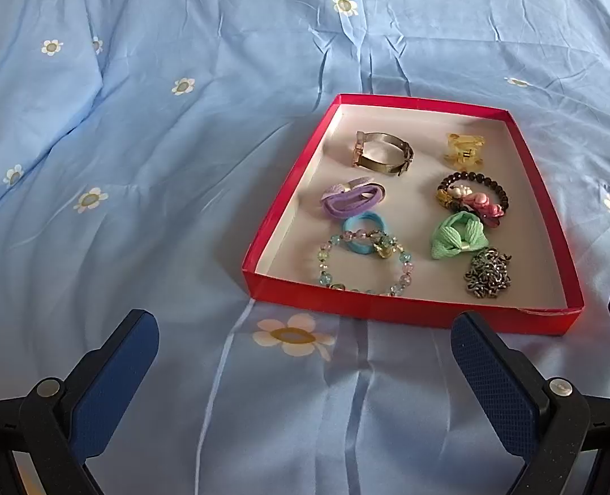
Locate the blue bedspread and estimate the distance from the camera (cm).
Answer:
(207, 124), 45.6 cm

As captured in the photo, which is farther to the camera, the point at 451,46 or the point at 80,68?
the point at 80,68

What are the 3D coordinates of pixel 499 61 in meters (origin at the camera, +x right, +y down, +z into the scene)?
(0.342, -0.315, 0.475)

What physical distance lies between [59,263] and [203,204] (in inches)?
6.94

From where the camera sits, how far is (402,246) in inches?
9.67

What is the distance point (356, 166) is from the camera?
0.32 metres

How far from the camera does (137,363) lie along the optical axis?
0.297 feet

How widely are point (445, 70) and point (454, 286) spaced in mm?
432

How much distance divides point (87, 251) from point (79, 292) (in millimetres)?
53

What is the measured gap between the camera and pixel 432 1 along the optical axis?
490 millimetres

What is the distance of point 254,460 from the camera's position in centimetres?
13.5

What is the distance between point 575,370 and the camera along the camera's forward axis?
0.474 ft

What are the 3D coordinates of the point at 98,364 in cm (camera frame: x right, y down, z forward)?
(-5.2, 3.1, 7.4)

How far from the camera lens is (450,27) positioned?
496 millimetres

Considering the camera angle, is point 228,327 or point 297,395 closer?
point 297,395

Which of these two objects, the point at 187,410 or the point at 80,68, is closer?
the point at 187,410

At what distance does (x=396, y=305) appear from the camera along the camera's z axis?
187 mm

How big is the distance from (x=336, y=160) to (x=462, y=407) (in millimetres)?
252
